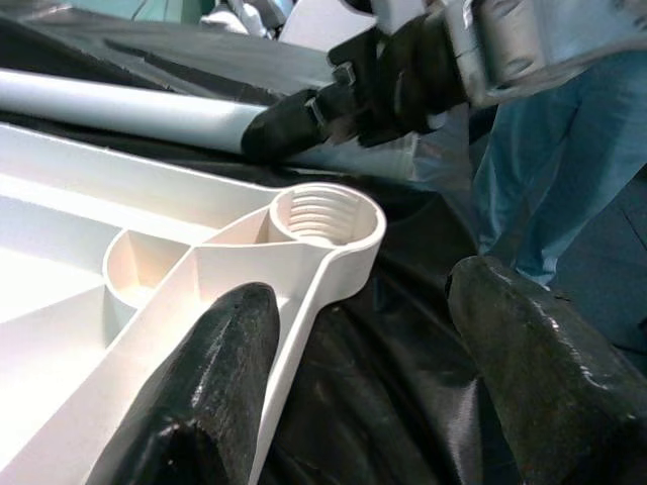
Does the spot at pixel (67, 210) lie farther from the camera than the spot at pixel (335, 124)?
No
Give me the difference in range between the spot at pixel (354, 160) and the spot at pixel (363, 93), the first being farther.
5.8 cm, approximately.
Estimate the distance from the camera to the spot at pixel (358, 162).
Around 28.1 cm.
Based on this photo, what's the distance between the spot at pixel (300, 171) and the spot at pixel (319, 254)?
The distance is about 11.7 cm.
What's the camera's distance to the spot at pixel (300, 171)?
Around 29.0 cm.
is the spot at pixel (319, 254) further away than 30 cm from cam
No
